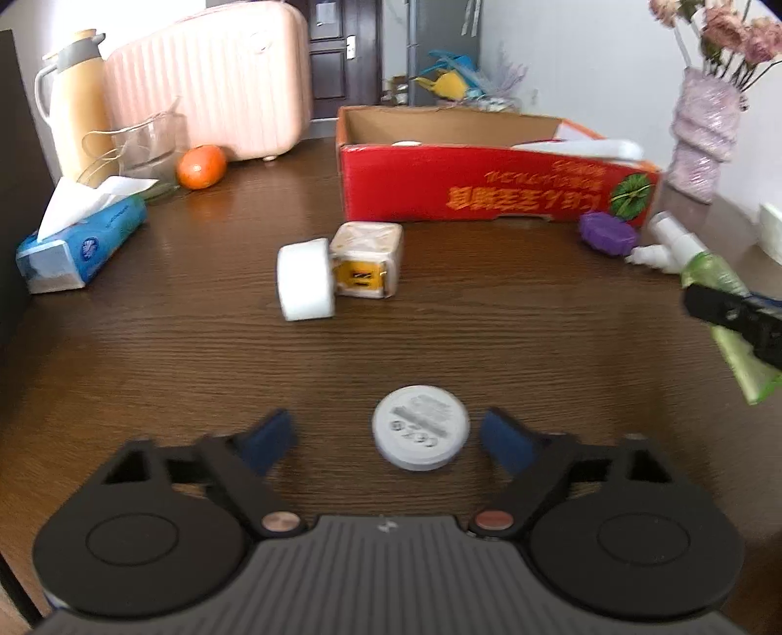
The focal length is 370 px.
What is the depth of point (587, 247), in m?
0.282
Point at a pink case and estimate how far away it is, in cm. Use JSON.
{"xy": [234, 65], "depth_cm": 34.6}
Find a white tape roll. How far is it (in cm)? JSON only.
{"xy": [305, 281], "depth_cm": 18.5}
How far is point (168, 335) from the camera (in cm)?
20.4
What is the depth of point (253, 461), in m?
0.107
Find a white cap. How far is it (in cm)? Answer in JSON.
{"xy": [419, 424], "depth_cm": 15.2}
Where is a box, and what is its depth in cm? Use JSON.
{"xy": [465, 173], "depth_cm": 27.3}
